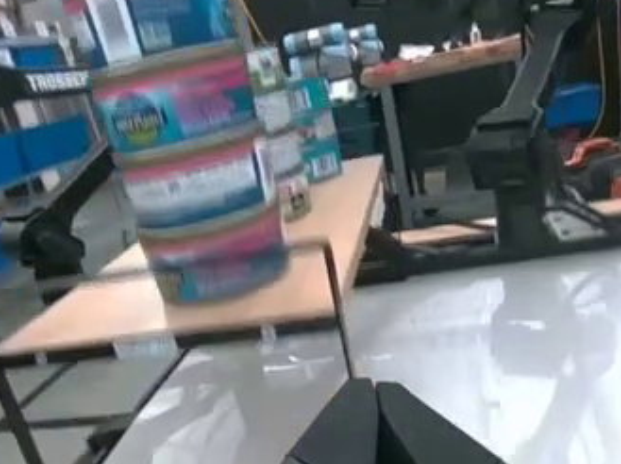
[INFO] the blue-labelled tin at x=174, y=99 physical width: 4 centimetres
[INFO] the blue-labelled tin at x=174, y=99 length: 8 centimetres
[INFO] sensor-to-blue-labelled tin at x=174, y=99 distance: 29 centimetres
